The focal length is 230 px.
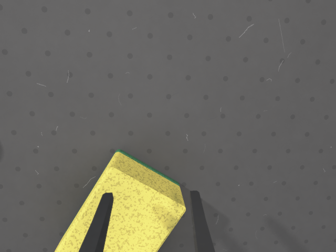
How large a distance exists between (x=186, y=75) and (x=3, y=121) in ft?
0.454

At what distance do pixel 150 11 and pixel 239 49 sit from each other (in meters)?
0.069

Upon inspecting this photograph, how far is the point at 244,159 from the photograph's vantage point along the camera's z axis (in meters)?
0.187

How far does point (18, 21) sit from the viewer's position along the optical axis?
15.5 centimetres

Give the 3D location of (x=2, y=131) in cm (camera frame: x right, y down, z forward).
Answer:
(-12.2, 0.4, 16.9)

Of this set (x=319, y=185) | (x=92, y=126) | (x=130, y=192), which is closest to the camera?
(x=130, y=192)

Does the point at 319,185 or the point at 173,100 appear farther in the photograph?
the point at 319,185

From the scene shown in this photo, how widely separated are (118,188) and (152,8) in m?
0.123

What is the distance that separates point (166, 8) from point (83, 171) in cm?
13.6

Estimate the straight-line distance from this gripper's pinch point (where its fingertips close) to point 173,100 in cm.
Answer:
7.8

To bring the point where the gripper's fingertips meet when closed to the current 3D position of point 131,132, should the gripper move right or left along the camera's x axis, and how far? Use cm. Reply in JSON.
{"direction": "left", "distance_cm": 2.0}

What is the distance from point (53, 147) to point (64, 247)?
0.230 ft

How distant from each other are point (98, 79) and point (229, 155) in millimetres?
117

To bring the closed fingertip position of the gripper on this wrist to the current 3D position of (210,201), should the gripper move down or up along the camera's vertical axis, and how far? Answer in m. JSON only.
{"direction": "down", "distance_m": 0.027}

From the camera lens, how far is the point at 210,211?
0.195 m

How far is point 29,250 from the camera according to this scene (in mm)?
189

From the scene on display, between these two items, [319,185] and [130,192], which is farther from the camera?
[319,185]

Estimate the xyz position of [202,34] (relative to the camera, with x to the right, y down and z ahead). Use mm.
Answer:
(25, -66, 166)

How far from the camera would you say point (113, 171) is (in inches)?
5.52

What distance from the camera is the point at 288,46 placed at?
172 millimetres

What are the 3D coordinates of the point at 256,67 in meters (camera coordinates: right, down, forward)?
(0.067, -0.044, 0.173)

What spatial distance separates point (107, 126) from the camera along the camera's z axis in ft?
0.570

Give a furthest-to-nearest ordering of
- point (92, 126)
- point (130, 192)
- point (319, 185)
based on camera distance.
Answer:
point (319, 185)
point (92, 126)
point (130, 192)

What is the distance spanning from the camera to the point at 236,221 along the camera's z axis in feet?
0.651

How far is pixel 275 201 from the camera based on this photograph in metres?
0.197

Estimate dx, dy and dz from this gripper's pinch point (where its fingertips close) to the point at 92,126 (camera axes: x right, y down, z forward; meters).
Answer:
(-0.048, -0.036, 0.053)
